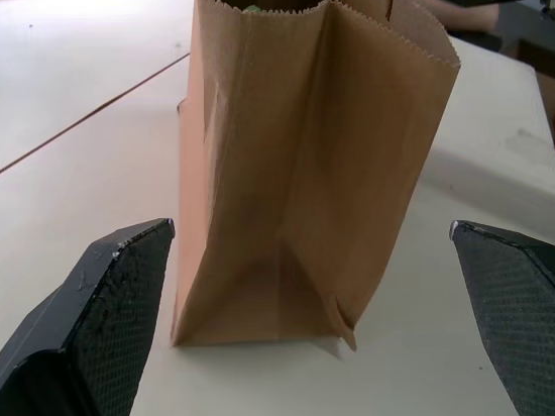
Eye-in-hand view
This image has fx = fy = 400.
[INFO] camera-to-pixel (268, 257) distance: 7.2 inches.
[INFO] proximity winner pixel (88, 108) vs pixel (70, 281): Pixel (70, 281).
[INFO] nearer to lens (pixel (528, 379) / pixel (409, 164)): Pixel (528, 379).
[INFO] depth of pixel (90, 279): 2.6 inches.
